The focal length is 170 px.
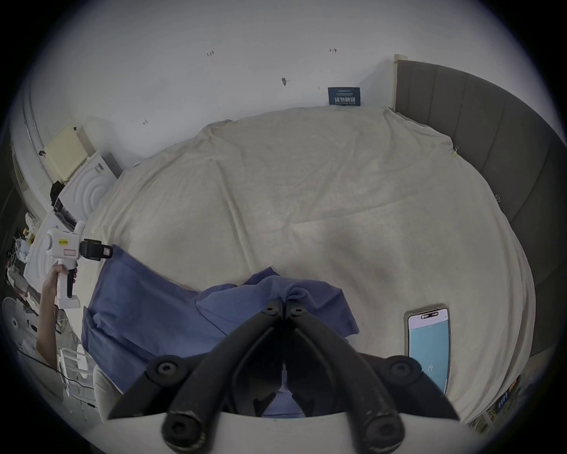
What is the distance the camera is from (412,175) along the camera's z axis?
27.8 centimetres

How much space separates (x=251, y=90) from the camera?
690 millimetres

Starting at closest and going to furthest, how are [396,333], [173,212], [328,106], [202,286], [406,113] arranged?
1. [396,333]
2. [202,286]
3. [173,212]
4. [406,113]
5. [328,106]

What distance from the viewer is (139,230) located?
367 millimetres

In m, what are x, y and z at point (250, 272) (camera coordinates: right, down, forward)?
(-0.050, 0.069, 0.245)

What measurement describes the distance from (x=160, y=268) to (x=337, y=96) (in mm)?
1036

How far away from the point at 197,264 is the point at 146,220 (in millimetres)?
286

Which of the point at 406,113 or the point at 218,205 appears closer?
the point at 218,205

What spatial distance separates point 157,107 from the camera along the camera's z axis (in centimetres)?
69.4

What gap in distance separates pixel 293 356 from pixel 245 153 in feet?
1.681

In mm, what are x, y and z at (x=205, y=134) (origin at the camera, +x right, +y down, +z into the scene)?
(-382, -450, 683)

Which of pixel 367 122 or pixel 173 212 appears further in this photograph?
pixel 367 122

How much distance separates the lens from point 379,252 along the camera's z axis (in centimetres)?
21.9

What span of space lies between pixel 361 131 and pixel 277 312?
56.2 centimetres

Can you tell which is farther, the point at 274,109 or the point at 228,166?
the point at 274,109

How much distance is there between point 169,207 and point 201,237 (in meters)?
0.187

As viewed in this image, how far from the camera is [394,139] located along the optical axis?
37.6cm

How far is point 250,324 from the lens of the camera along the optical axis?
0.252 feet

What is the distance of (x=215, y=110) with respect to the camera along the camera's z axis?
30.38 inches

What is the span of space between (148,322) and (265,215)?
30.4 cm

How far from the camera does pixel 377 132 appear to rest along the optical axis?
0.421m

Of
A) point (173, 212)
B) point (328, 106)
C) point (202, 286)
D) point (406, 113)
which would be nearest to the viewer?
point (202, 286)

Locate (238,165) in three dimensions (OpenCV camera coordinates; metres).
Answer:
(-0.126, -0.173, 0.439)
